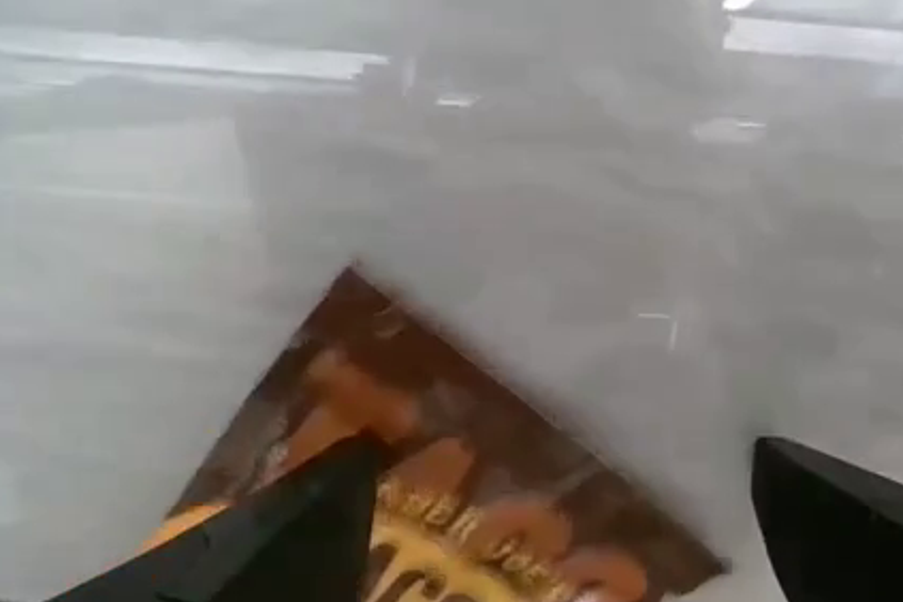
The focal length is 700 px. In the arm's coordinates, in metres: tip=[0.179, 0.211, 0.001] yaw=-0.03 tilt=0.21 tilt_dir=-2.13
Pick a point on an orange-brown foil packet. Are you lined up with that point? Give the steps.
Orange-brown foil packet: at (528, 556)
Spot straight below the gripper: (571, 428)
Error right in the image ≈ -0.006 m
Error up in the image ≈ -0.026 m
Image right, in the arm's axes = (cos(yaw), sin(yaw)) = (cos(-0.03), sin(-0.03)) = (1.000, -0.030)
Image up, in the arm's axes = (-sin(yaw), cos(yaw)) = (0.030, 1.000)
Move = error right × image right + error up × image up = -0.006 × (1.000, -0.030) + (-0.026) × (0.030, 1.000) = (-0.007, -0.026) m
New position = tip + move = (0.179, 0.211) + (-0.007, -0.026) = (0.172, 0.185) m
Length of the move = √((-0.007)² + (-0.026)²) = 0.027 m
Lined up (within 0.02 m)? 0.027 ≥ 0.02, so no
